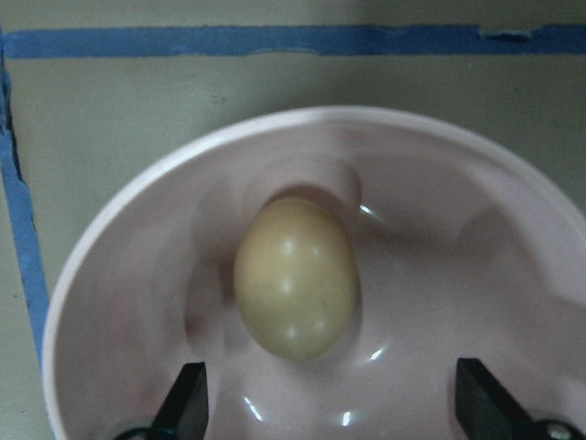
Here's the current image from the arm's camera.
which one closer to gripper, the egg seen at [296, 272] or the bowl seen at [469, 245]?
Answer:
The egg
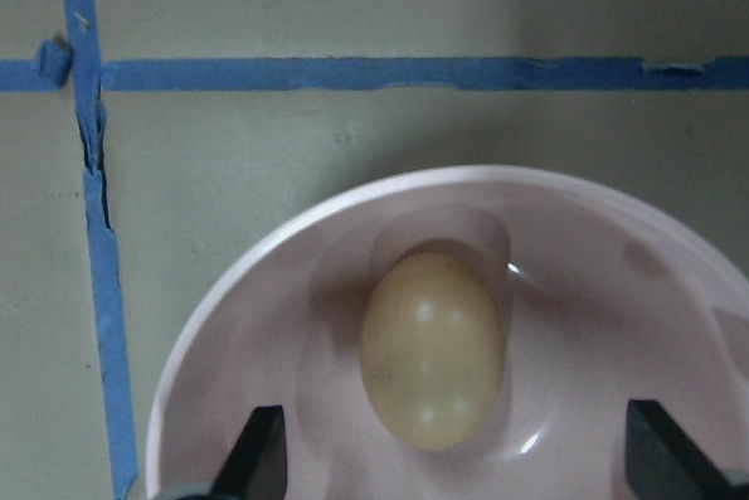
which one closer to gripper, the bowl seen at [622, 307] or the egg seen at [432, 345]?
Answer:
The egg
